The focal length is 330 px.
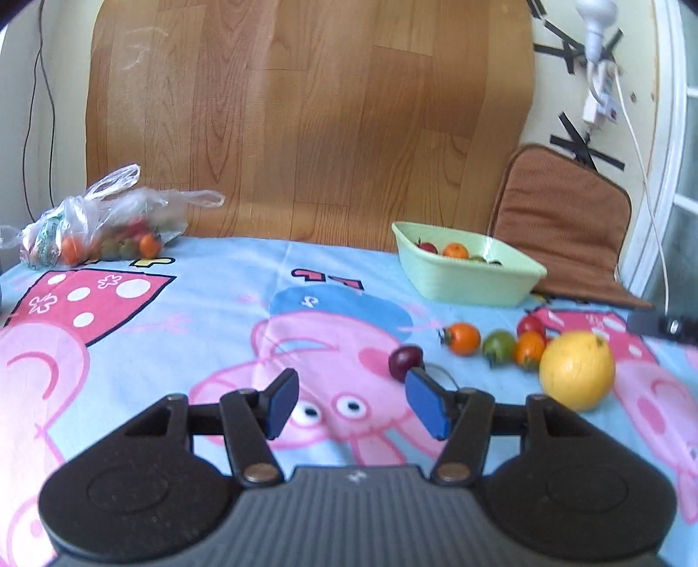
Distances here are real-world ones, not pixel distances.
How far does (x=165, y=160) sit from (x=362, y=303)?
0.415 meters

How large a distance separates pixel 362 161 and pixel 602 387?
435 millimetres

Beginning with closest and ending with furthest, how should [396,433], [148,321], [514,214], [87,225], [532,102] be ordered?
[396,433], [148,321], [87,225], [532,102], [514,214]

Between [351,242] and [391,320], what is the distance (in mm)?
240

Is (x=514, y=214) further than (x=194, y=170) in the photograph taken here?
Yes

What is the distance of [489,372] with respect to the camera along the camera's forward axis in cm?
24.4

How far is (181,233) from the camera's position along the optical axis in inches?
15.60

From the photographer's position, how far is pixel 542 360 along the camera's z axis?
225 mm

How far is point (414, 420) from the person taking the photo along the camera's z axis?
19.2 cm

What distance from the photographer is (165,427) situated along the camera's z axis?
0.079 meters

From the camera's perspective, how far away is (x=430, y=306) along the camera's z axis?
33.5 centimetres

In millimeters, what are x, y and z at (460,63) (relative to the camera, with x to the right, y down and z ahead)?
(157, -360, 379)

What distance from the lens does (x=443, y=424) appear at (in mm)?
103

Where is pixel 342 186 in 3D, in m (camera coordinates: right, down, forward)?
(-0.023, -0.179, 0.491)

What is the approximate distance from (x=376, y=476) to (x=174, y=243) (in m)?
0.450

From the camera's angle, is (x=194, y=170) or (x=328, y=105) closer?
(x=328, y=105)

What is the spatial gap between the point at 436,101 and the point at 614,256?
537 millimetres

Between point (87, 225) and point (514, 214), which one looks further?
point (514, 214)

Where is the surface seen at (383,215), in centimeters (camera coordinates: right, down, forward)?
(4.3, -13.9, 52.2)

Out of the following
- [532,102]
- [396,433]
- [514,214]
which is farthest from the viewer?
[514,214]

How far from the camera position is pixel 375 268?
41.6 cm

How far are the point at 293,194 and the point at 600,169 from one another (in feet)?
2.007

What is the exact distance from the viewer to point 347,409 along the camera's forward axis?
0.195 metres
